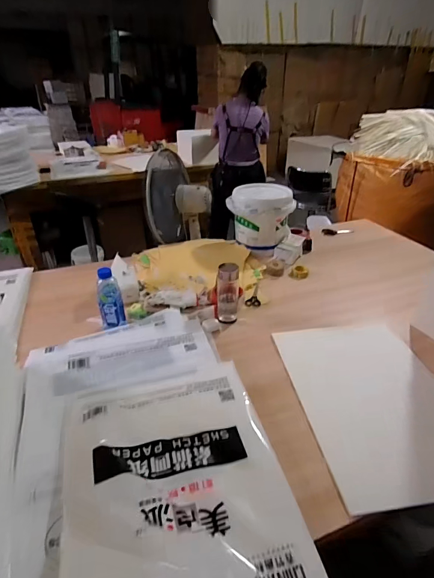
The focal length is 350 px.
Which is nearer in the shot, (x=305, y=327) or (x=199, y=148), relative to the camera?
(x=305, y=327)

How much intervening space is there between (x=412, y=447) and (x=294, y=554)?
1.291 ft

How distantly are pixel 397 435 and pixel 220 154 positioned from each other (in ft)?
7.25

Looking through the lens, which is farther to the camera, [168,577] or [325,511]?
[325,511]

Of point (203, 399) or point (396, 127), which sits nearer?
point (203, 399)

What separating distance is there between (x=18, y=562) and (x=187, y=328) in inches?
22.93

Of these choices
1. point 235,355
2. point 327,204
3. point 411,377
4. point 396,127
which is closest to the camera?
point 411,377

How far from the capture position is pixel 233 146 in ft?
8.19

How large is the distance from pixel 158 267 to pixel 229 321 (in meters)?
0.39

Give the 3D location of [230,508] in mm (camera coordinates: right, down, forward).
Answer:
(22, 360, 574)

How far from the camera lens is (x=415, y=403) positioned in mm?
803

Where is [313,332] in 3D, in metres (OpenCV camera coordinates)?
(0.282, 0.127, 1.025)

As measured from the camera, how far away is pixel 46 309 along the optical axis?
3.709 ft

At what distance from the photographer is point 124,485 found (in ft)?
1.88

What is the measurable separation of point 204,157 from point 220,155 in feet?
0.71

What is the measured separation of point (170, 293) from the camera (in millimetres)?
1130

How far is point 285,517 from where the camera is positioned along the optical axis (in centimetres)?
56.5

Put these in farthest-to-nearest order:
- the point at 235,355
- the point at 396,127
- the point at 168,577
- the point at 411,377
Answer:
the point at 396,127 → the point at 235,355 → the point at 411,377 → the point at 168,577

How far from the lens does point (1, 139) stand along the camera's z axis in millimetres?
2117

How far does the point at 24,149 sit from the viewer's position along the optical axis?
2.21 meters

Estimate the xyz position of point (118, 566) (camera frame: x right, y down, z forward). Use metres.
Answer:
(-0.128, 0.363, 0.458)

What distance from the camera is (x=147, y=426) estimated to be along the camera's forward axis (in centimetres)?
69.0

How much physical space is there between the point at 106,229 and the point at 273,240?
1586mm
